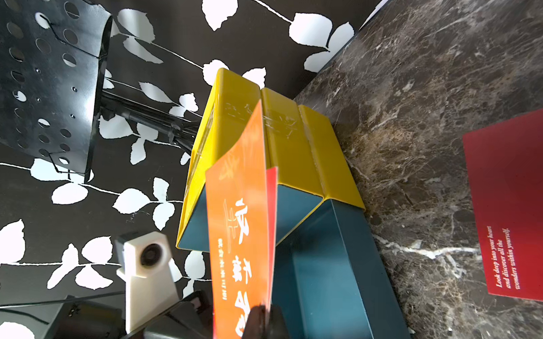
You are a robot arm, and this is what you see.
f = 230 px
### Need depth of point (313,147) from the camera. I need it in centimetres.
34.8 cm

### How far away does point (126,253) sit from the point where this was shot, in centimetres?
17.8 cm

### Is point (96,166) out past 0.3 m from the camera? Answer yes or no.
yes

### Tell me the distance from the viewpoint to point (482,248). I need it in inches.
8.0 in

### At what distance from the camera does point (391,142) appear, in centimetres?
31.9 cm

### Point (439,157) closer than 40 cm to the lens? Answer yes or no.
yes

